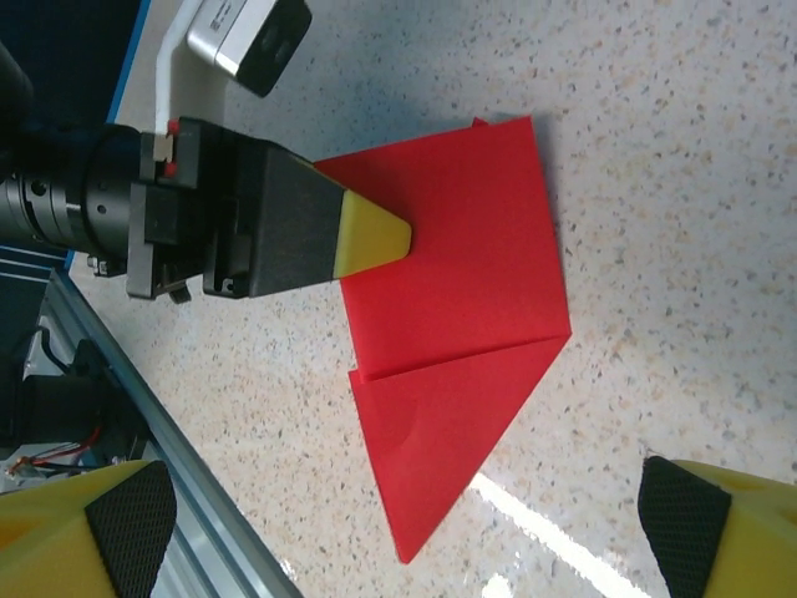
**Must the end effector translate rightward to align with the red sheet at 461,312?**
yep

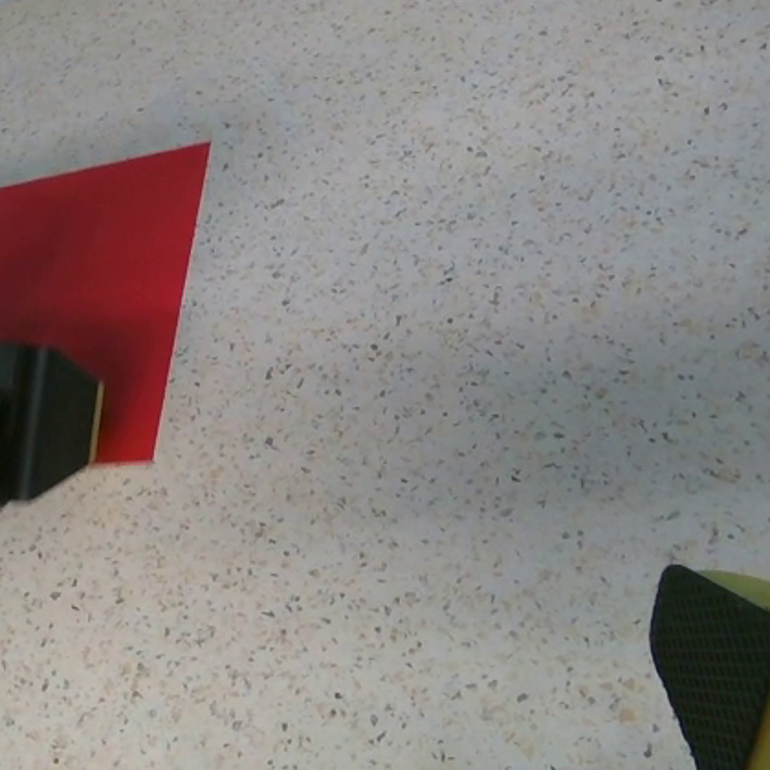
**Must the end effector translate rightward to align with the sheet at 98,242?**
nope

